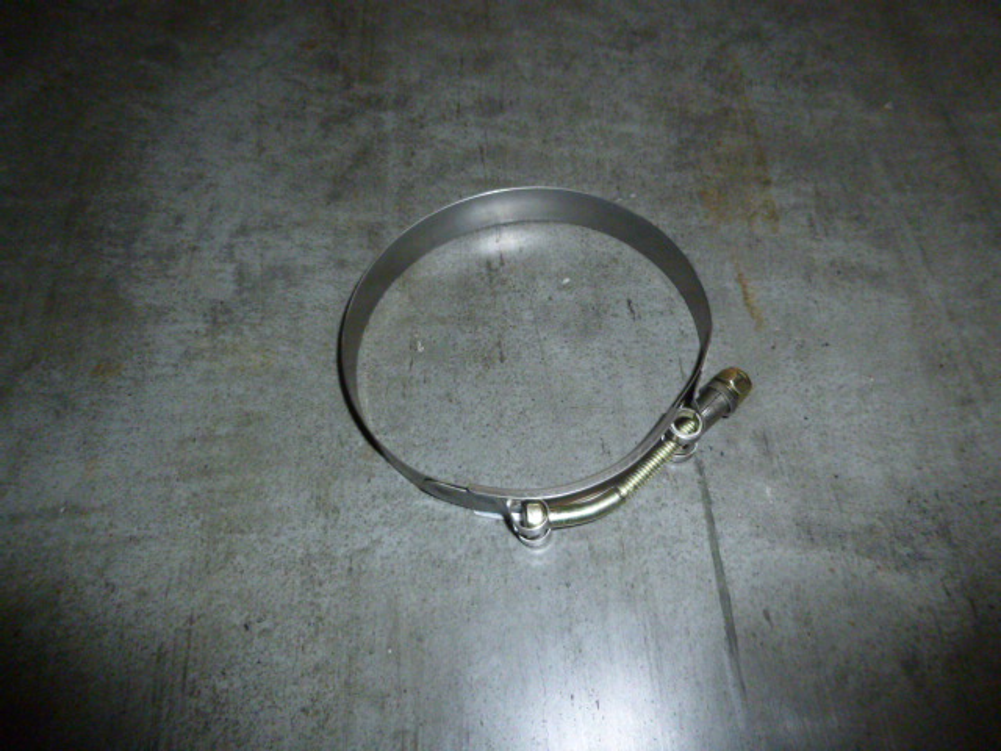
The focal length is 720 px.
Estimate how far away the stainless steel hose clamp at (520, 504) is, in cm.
25.4
